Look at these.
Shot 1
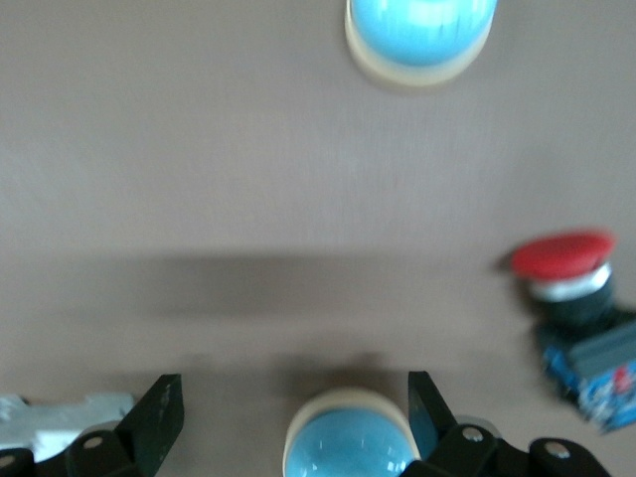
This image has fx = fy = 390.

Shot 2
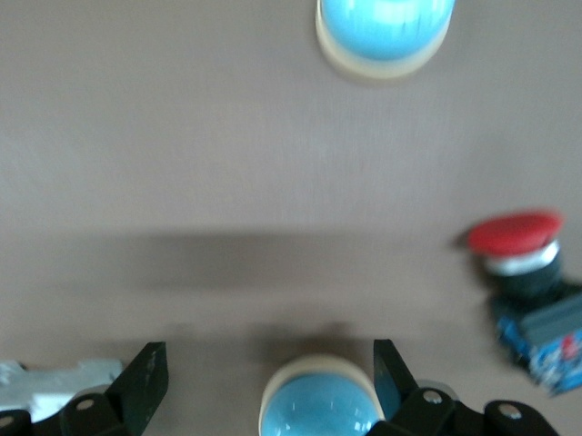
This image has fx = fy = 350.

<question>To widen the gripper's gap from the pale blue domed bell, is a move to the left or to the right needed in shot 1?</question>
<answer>left</answer>
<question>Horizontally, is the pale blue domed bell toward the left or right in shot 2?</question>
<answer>right</answer>
